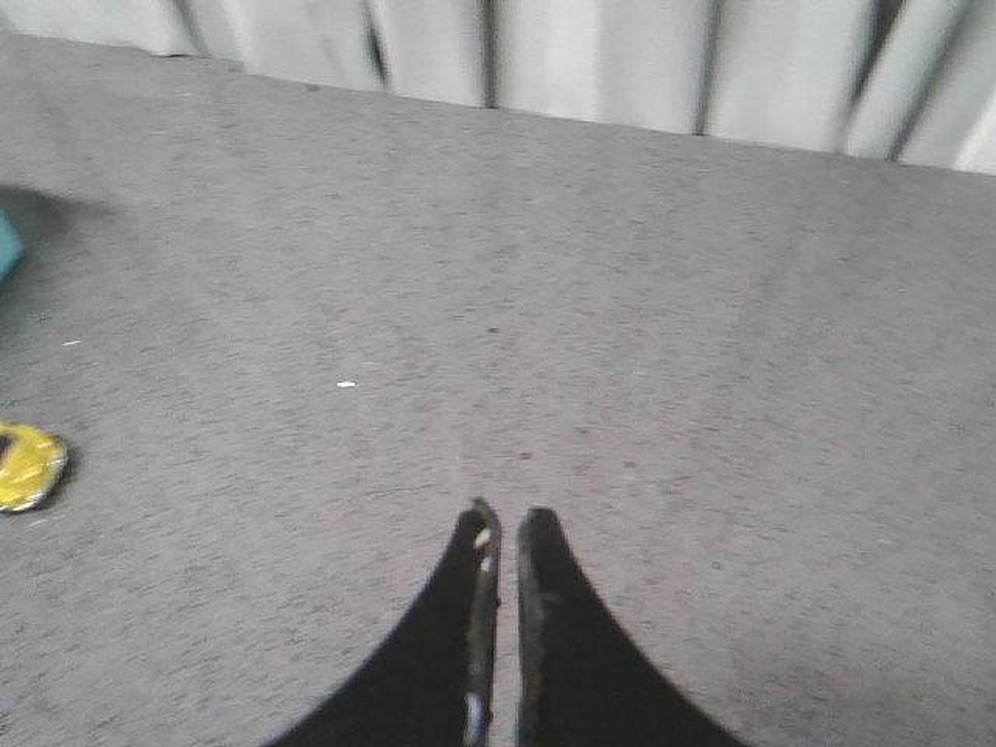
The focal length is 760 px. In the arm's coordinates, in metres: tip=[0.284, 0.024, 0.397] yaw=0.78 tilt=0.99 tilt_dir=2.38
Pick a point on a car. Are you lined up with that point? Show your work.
Car: at (33, 455)
Where the gripper would land, going straight down: below the picture
Gap right in the picture ≈ -0.271 m
Gap up in the picture ≈ 0.168 m
Picture right, in the arm's axes = (cos(yaw), sin(yaw)) = (cos(0.78), sin(0.78)) = (0.711, 0.703)
Picture up, in the arm's axes = (-sin(yaw), cos(yaw)) = (-0.703, 0.711)
Move = gap right × picture right + gap up × picture up = -0.271 × (0.711, 0.703) + 0.168 × (-0.703, 0.711) = (-0.311, -0.071) m
Goal = tip + move = (0.284, 0.024) + (-0.311, -0.071) = (-0.027, -0.047) m
Length of the move = √((-0.311)² + (-0.071)²) = 0.319 m
Lined up (within 0.02 m)? 0.319 ≥ 0.02, so no
